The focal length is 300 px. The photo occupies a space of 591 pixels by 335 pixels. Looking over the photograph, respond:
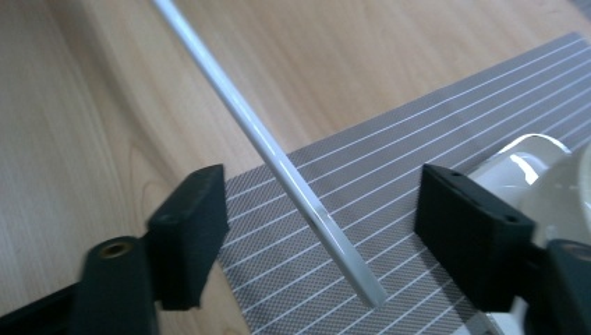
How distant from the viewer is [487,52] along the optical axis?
296mm

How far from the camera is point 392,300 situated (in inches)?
7.50

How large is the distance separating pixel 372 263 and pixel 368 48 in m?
0.182

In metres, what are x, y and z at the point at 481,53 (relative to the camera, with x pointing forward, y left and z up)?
(0.294, -0.182, 0.110)

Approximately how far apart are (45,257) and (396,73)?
277 millimetres

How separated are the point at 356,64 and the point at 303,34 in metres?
0.052

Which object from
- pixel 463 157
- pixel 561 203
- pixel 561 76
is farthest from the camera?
pixel 561 76

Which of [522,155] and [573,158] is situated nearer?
[573,158]

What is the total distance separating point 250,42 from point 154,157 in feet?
0.391

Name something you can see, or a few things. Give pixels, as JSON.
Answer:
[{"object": "chopstick", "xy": [293, 184]}]

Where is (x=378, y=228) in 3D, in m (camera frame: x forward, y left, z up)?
(0.206, -0.057, -0.042)

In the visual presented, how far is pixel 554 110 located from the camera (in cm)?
28.3

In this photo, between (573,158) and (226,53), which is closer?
(573,158)

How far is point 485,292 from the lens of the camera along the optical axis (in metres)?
0.070

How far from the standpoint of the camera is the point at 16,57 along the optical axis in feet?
0.664

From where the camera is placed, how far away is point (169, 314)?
165mm

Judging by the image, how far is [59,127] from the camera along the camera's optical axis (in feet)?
0.626

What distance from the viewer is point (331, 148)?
222mm
